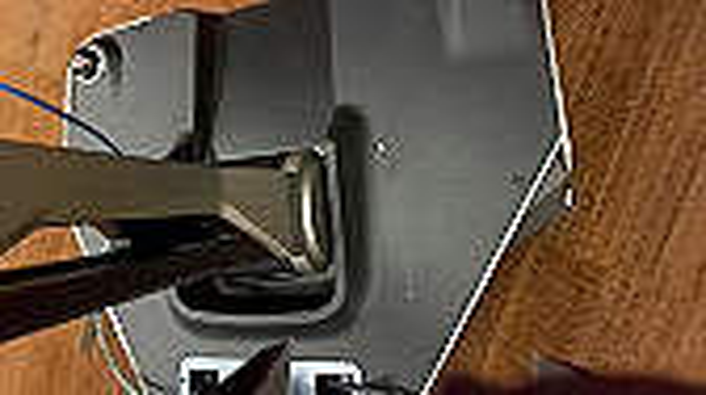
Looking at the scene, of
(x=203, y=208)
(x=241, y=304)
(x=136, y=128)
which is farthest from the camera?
(x=136, y=128)

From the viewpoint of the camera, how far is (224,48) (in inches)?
20.68

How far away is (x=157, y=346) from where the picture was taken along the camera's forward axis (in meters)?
0.457

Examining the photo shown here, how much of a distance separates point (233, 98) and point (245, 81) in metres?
0.028

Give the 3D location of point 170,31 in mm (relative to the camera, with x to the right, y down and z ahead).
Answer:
(-250, -228, 520)

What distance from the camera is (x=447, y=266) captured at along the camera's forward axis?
14.51 inches

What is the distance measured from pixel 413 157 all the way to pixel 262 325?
0.778 feet

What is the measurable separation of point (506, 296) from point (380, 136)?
0.399 m

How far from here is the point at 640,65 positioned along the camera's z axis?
583 mm

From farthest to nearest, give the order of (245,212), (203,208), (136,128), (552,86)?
(136,128), (552,86), (245,212), (203,208)

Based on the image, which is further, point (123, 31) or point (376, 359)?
point (123, 31)

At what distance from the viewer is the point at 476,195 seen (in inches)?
14.68

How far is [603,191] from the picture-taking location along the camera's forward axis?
0.596 metres

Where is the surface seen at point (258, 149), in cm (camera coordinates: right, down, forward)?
(-11.7, -6.0, 47.3)

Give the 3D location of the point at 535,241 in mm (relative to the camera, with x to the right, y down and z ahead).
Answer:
(300, 73, 620)

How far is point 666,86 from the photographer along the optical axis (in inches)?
22.58

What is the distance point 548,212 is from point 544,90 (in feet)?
0.433

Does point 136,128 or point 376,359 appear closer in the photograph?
point 376,359

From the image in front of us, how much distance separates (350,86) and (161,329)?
36.6cm

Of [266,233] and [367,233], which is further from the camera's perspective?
[367,233]

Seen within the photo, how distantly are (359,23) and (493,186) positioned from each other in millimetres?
238

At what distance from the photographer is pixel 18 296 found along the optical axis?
0.572ft

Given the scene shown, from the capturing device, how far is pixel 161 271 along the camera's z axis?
0.863ft
